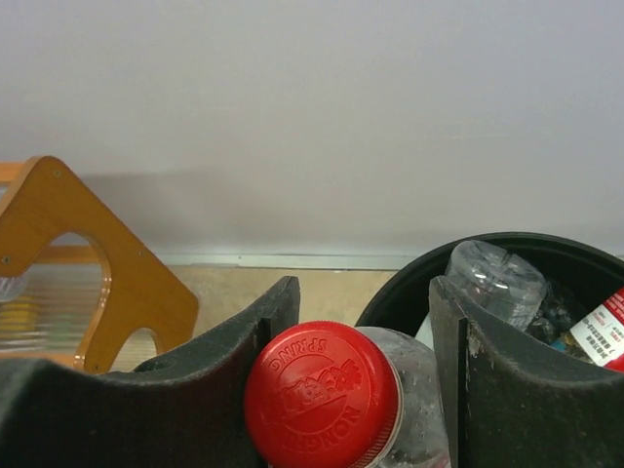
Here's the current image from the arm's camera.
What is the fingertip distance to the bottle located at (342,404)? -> around 2.6 in
